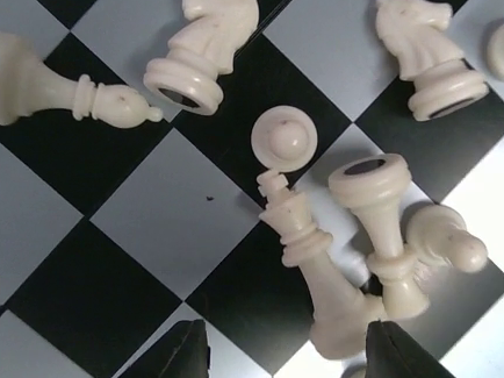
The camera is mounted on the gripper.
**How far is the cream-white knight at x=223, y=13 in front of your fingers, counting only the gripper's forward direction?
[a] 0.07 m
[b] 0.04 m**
[b]

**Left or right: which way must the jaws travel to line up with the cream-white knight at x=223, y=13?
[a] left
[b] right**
[a]

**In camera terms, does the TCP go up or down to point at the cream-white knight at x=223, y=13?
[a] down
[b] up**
[b]

